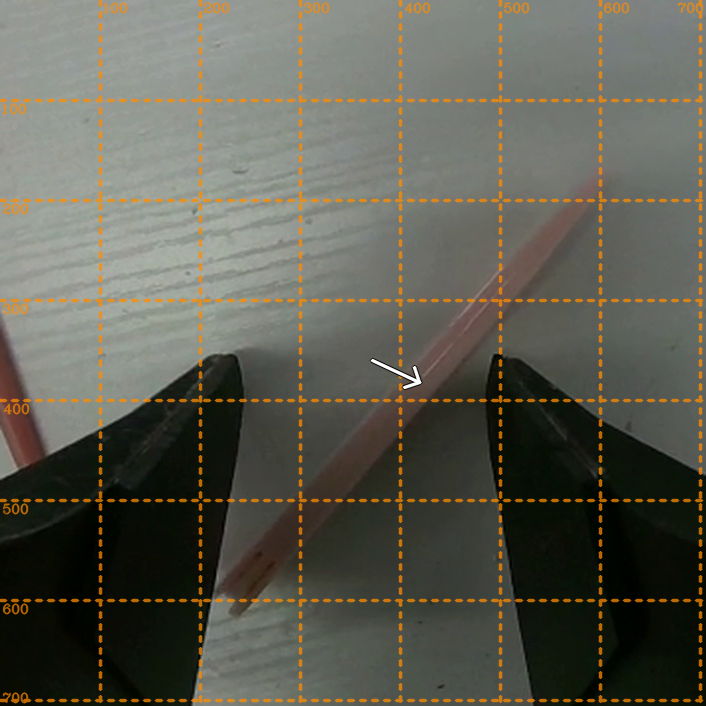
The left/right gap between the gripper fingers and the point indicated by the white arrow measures 0.4 in right.
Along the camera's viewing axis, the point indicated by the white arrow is 5.9 in out.
